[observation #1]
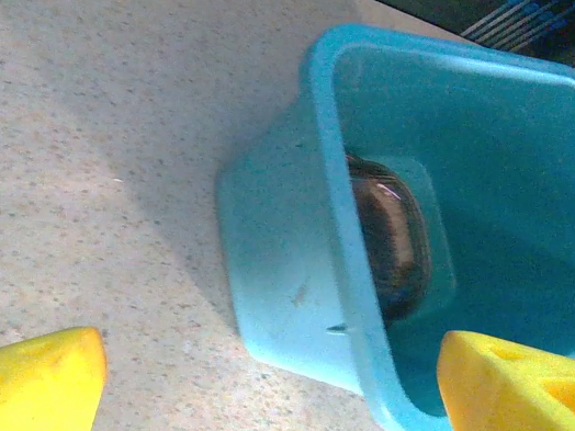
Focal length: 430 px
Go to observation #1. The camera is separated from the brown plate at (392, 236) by 16.0 in.
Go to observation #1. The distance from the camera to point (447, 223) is 20.4 in.
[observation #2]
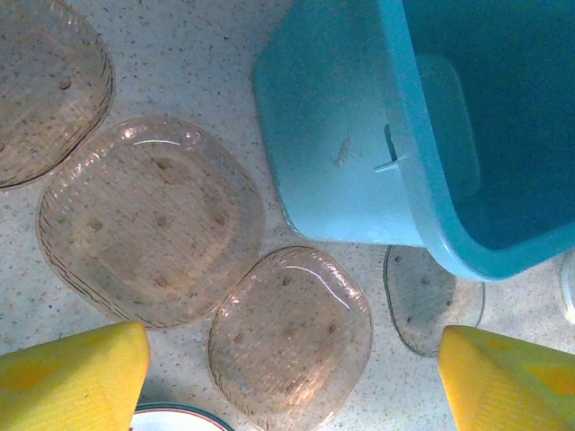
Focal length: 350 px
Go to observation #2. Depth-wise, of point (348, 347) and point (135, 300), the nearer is point (135, 300).
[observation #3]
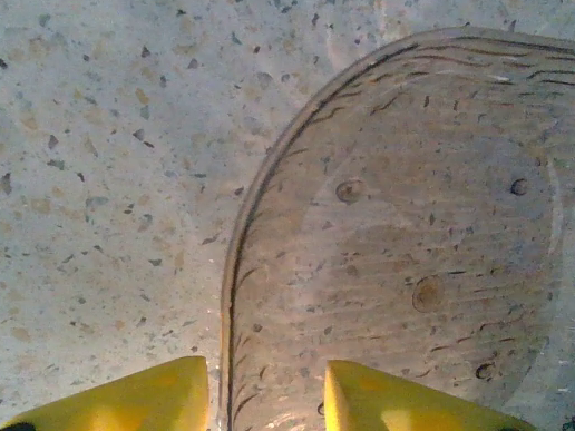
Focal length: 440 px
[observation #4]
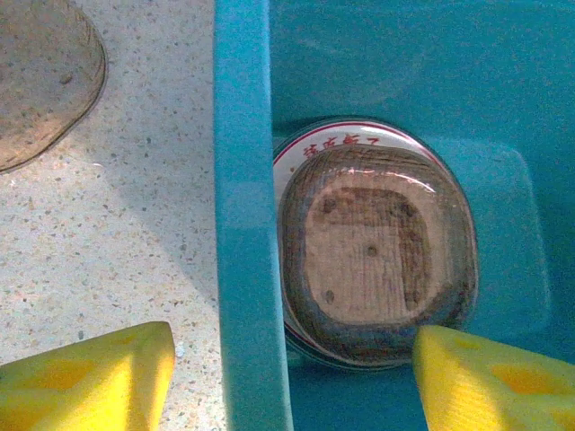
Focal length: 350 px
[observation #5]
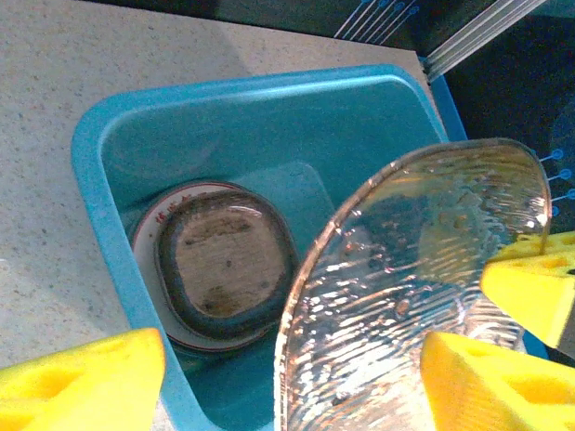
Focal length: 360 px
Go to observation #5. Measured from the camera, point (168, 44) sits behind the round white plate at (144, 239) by 4.9 in.
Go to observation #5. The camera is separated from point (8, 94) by 13.8 in.
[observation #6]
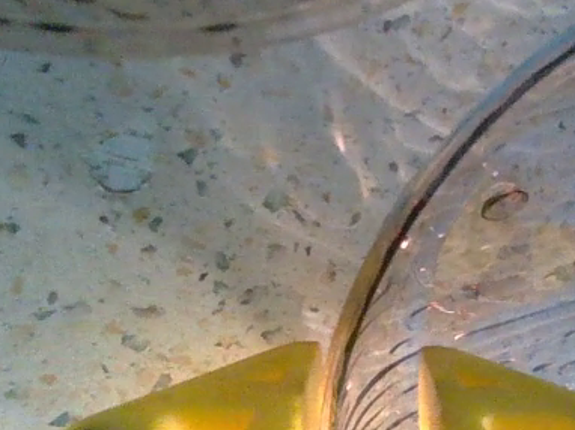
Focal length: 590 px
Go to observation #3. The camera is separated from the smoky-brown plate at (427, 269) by 5.3 in.
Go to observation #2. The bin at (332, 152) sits 8.2 in from the camera.
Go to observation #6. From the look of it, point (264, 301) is 3.6 in from the camera.
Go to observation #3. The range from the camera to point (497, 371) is 6.4 in.
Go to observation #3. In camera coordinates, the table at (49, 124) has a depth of 3.3 in.
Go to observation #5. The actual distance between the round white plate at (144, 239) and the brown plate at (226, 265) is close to 3.3 in.
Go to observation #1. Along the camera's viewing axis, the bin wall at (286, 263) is 10.7 in out.
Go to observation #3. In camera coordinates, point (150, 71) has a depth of 3.6 in.
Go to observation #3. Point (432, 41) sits 4.6 in from the camera.
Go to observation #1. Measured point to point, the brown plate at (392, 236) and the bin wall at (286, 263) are 6.6 in apart.
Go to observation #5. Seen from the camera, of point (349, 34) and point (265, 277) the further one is point (349, 34).
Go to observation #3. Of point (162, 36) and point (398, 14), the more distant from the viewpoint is point (398, 14).
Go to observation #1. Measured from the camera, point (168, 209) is 13.7 in away.
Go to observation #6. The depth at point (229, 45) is 2.8 in.
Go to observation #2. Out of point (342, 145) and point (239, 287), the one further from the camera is point (239, 287).
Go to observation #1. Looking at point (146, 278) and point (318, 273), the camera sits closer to point (318, 273).
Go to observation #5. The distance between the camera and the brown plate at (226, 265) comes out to 14.5 in.
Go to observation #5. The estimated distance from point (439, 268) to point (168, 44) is 17.2 in.
